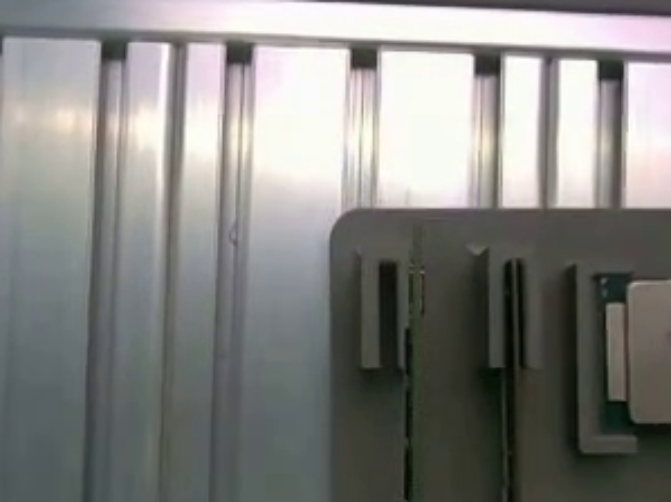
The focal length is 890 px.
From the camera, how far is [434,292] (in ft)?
0.896

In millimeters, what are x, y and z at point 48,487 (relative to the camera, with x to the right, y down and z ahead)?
(-90, 74, 272)

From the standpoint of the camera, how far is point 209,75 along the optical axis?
0.954 ft

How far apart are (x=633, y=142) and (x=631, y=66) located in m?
0.025

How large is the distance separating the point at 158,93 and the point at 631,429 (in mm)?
181

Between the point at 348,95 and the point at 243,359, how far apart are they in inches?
3.59

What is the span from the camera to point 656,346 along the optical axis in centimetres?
25.6

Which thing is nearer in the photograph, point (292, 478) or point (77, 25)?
point (292, 478)

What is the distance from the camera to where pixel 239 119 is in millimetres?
291

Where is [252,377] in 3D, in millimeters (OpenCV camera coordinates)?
(-26, 40, 275)

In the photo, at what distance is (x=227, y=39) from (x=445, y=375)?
5.04 inches

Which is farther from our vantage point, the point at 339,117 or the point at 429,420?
the point at 339,117

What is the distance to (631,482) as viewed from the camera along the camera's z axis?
0.263 m

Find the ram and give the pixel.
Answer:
(416, 467)

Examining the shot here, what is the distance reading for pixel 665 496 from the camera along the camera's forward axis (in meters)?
0.263

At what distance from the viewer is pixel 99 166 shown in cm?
28.8

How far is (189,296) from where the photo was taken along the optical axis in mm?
281

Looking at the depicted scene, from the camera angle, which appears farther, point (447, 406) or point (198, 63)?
point (198, 63)
